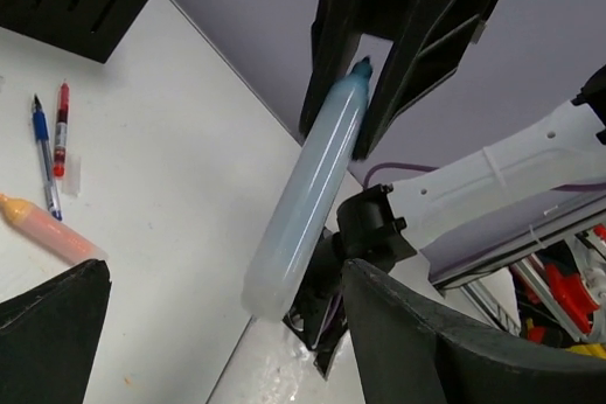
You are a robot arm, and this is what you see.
Prompt: By how much, and which way, is the blue pen off to the side of the gripper?
Response: Around 178 millimeters to the left.

Prompt: Along the approach axis, how far is the blue pen ahead of the jaws?
Response: Around 252 millimeters to go.

